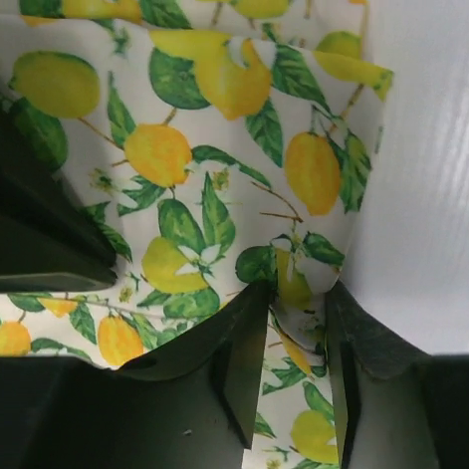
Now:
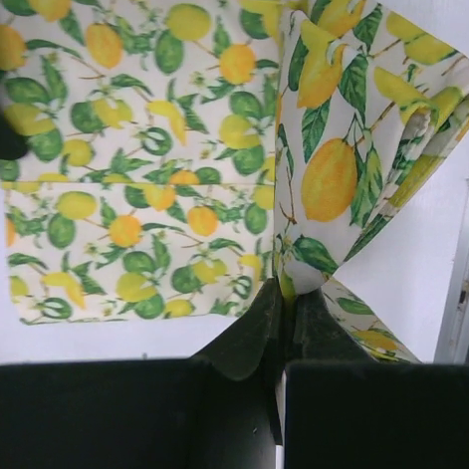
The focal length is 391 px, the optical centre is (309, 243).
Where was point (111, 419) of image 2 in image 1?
on the gripper
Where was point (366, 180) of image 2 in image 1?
moved
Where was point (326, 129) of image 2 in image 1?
moved
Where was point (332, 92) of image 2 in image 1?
moved
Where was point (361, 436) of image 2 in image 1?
on the gripper
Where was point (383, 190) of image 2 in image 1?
moved
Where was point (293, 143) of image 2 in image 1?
moved
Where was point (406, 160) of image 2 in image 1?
moved
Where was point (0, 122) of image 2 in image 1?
moved
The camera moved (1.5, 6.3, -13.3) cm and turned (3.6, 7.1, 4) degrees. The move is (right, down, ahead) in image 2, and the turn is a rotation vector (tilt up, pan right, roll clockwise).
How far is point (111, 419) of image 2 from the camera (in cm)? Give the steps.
In image 1: it moves with the camera, so can't triangulate
Depth ≈ 3.1 cm
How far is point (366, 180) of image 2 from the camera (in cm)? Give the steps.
In image 1: it moved, so can't triangulate
Depth ≈ 10.5 cm
